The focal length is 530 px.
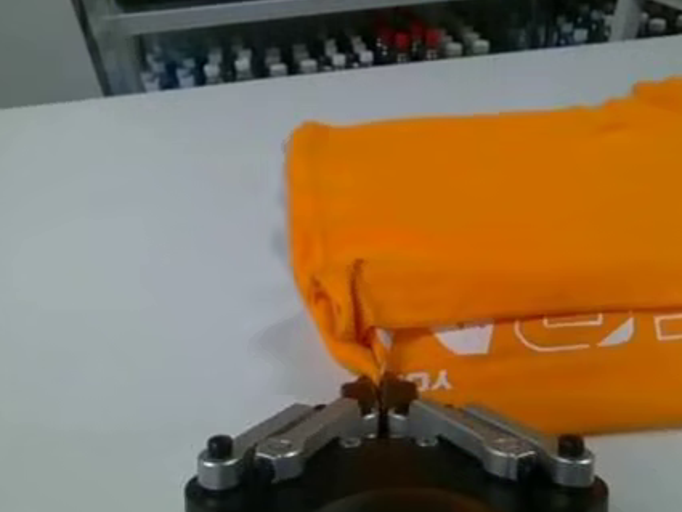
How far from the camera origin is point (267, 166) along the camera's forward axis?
415 millimetres

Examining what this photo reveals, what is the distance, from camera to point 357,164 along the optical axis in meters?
0.403

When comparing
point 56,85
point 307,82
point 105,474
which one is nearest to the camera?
point 105,474

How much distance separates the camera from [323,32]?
1396mm

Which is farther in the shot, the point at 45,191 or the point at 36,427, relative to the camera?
the point at 45,191

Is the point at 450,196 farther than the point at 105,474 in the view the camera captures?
Yes

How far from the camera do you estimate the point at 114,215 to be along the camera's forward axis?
14.74 inches

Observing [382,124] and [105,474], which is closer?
[105,474]

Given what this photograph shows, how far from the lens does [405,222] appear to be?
342mm

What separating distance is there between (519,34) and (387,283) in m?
1.140

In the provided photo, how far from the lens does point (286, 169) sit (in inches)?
15.81

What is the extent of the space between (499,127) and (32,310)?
1.180ft

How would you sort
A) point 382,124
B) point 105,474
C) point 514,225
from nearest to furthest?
point 105,474, point 514,225, point 382,124

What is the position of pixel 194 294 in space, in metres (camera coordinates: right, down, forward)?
(-0.084, 0.022, 0.303)

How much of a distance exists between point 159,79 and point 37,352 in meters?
1.144

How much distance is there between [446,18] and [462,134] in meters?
1.144

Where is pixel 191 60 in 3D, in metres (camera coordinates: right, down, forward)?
(-0.372, -0.488, 1.326)

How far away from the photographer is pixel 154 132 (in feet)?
1.557

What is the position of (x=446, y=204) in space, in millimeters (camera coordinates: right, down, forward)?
(71, -34, 356)

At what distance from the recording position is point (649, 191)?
1.161ft

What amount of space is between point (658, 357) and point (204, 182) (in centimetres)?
31.5

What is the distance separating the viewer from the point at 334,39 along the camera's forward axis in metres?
1.388

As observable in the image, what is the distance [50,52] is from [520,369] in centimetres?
188.8
